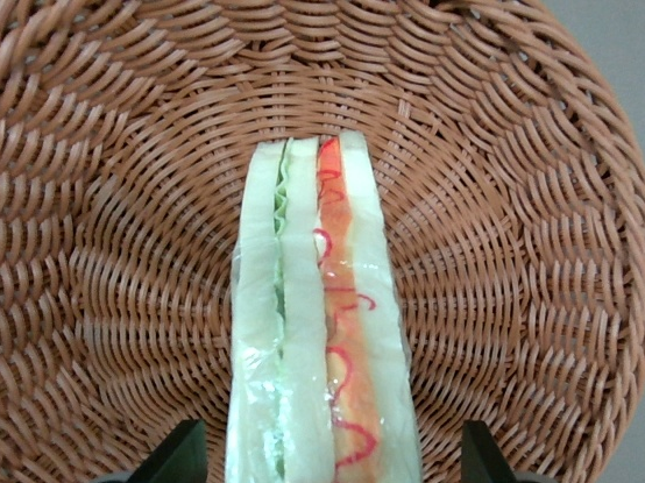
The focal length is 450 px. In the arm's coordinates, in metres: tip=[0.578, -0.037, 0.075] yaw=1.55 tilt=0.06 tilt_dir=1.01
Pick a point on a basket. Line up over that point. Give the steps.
Basket: pixel (136, 105)
Spot straight below the gripper: (337, 429)
Gap right in the picture ≈ -0.084 m
Gap up in the picture ≈ 0.122 m
Picture right, in the arm's axes = (cos(yaw), sin(yaw)) = (cos(1.55), sin(1.55)) = (0.021, 1.000)
Picture up, in the arm's axes = (-sin(yaw), cos(yaw)) = (-1.000, 0.021)
Move = gap right × picture right + gap up × picture up = -0.084 × (0.021, 1.000) + 0.122 × (-1.000, 0.021) = (-0.124, -0.081) m
Goal = tip + move = (0.578, -0.037) + (-0.124, -0.081) = (0.454, -0.118) m
Distance to move = √((-0.124)² + (-0.081)²) = 0.148 m
Lined up before moving (within 0.02 m)? 0.148 ≥ 0.02, so no
